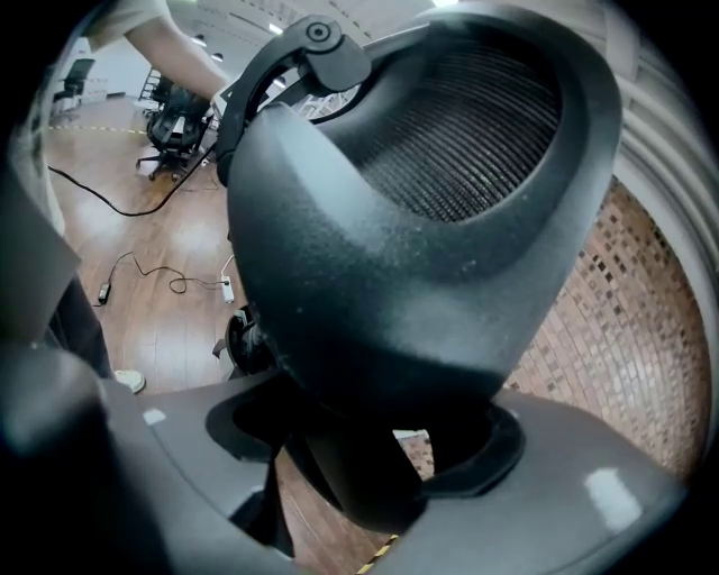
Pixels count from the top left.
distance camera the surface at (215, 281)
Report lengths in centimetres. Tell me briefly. Estimated at 93.8 cm.
